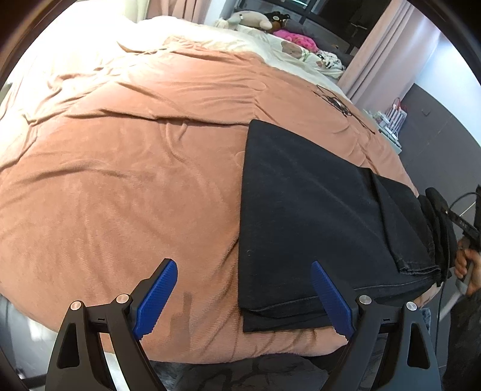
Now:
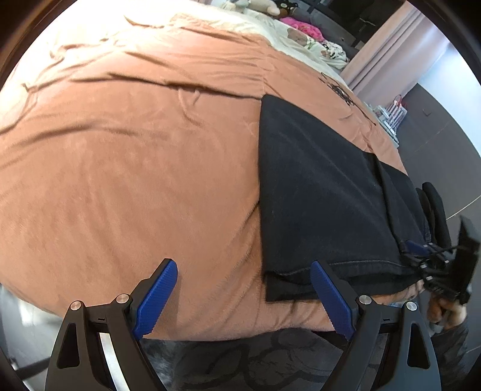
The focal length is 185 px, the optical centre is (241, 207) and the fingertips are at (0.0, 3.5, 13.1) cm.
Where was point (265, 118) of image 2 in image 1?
[249, 147]
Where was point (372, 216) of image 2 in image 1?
[363, 237]
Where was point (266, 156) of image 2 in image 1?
[247, 190]
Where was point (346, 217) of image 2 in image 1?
[331, 245]
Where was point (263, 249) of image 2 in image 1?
[239, 285]
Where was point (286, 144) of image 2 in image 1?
[269, 174]
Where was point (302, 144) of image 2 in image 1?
[286, 171]
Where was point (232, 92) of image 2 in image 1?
[218, 121]
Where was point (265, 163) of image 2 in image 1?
[245, 197]
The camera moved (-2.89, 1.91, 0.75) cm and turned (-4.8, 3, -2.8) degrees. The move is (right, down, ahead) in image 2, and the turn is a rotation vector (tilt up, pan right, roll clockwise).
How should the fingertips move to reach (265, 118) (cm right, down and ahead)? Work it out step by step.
In image 1: (249, 147)
Lens distortion: too large to triangulate
Depth by eye ~ 23.0 cm
Right of the camera ~ 3.2 cm
Down from the camera ~ -12.1 cm
From the fingertips = (right, down, depth) - fingertips = (3.2, -12.1, 23.0) - (0.0, 3.5, 13.1) = (3.2, -15.6, 9.9) cm
Is that point where the fingertips would close? no
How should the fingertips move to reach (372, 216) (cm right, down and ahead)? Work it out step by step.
In image 1: (363, 237)
Lens distortion: too large to triangulate
Depth by eye ~ 21.7 cm
Right of the camera ~ 18.8 cm
Down from the camera ~ 1.2 cm
From the fingertips = (right, down, depth) - fingertips = (18.8, 1.2, 21.7) - (0.0, 3.5, 13.1) = (18.8, -2.3, 8.6) cm
Is that point where the fingertips would close? no
